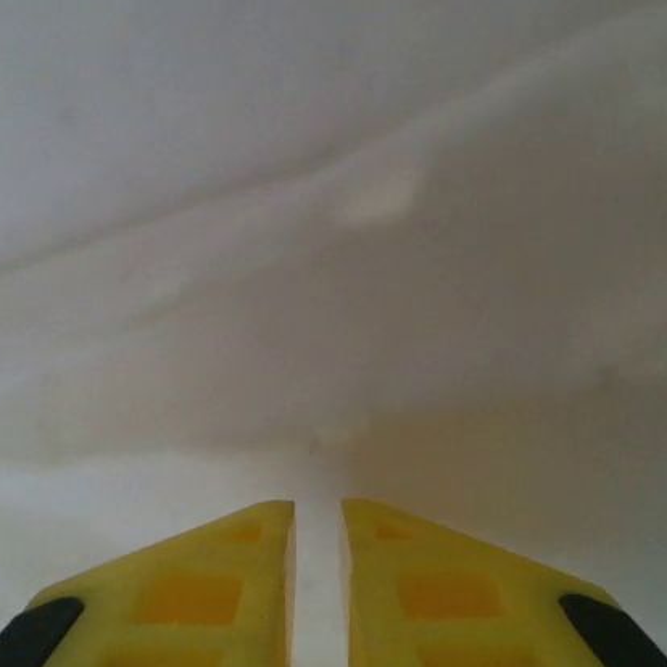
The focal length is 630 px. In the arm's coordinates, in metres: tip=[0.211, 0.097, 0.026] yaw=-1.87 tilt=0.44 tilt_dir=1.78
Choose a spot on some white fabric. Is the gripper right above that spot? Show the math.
White fabric: pixel (310, 232)
Spot straight below the gripper: (340, 478)
Gap right in the image ≈ -0.005 m
Gap up in the image ≈ 0.046 m
Image right, in the arm's axes = (cos(yaw), sin(yaw)) = (cos(-1.87), sin(-1.87)) = (-0.295, -0.956)
Image up, in the arm's axes = (-sin(yaw), cos(yaw)) = (0.956, -0.295)
Move = gap right × image right + gap up × image up = -0.005 × (-0.295, -0.956) + 0.046 × (0.956, -0.295) = (0.045, -0.009) m
Goal = tip + move = (0.211, 0.097) + (0.045, -0.009) = (0.256, 0.088) m
Length of the move = √(0.045² + (-0.009)²) = 0.046 m
Lined up (within 0.02 m)? 0.046 ≥ 0.02, so no
